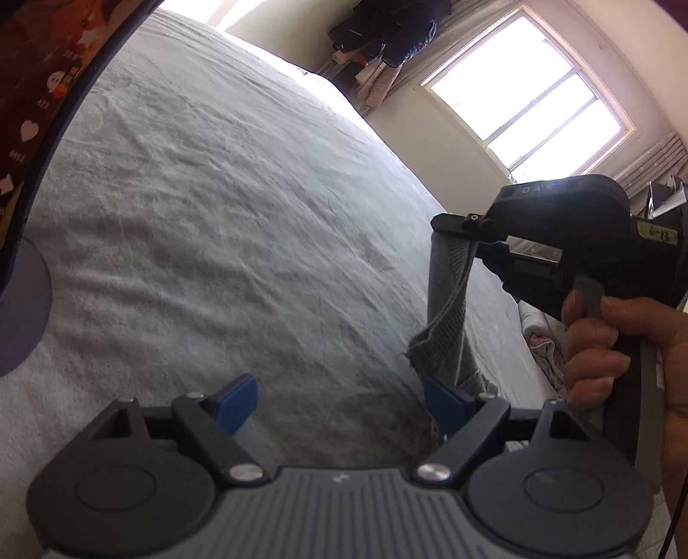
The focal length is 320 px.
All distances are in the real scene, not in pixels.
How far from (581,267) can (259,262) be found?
8.25 inches

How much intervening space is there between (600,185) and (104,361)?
0.238m

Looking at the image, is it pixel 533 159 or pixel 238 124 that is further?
pixel 533 159

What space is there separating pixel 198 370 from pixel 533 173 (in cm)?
271.8

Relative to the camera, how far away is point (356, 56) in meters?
1.728

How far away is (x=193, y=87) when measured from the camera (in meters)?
0.309

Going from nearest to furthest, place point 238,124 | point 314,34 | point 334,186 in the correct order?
point 238,124, point 334,186, point 314,34

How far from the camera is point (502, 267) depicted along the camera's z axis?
0.215 meters

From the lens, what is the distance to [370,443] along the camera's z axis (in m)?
0.186

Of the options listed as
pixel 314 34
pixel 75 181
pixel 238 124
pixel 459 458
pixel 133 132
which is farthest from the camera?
pixel 314 34

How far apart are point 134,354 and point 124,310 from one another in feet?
0.074

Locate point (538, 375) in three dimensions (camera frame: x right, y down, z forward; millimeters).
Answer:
(583, 210, 794)

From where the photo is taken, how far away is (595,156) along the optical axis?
172.5 cm

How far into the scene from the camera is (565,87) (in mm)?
1639

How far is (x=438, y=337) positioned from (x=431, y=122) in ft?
7.861

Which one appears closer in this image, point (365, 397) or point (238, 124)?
point (365, 397)

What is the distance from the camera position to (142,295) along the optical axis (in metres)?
0.133

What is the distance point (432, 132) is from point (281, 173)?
224.0cm

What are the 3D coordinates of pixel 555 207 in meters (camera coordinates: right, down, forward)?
(0.114, -0.051, 0.136)

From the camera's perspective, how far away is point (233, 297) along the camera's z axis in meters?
0.177

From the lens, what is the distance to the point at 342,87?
2019mm

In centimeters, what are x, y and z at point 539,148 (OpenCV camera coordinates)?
(157.0, -122.1, 194.5)

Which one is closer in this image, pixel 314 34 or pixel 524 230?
pixel 524 230
